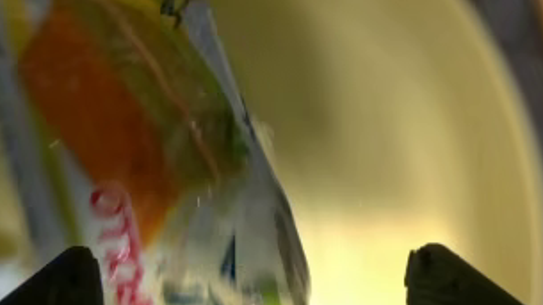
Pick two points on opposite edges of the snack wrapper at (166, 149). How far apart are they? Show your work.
Real size ≈ 4.3 cm
Endpoints: (20, 196), (249, 123)
Size in pixels = sqrt((249 - 20)^2 + (196 - 123)^2) = 240 px
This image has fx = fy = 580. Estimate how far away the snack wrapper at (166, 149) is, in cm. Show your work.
Depth = focal length * real size / size in pixels = 580 * 4.3 / 240 = 10.4 cm
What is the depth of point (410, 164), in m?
0.120
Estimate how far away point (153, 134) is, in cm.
10.5
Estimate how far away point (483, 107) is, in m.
0.119
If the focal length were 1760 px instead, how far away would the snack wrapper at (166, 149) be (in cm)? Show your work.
Depth = focal length * real size / size in pixels = 1760 * 4.3 / 240 = 31.5 cm
